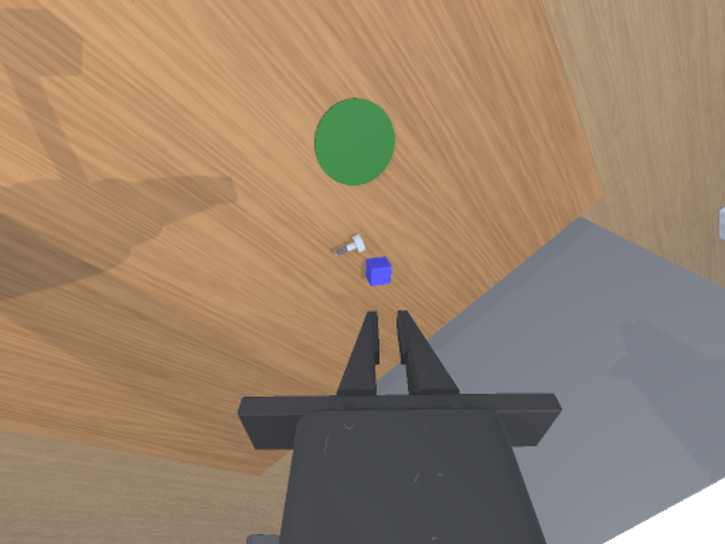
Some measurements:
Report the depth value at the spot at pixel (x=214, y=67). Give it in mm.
That's 303 mm.
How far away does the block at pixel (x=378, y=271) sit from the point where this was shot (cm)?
I'd estimate 45.3 cm.
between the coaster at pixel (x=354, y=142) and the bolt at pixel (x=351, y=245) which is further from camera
The bolt is further.
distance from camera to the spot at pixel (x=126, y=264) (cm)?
Roughly 38.3 cm.
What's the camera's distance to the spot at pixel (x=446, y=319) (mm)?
598 mm from the camera.
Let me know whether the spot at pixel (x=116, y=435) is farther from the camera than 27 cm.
yes
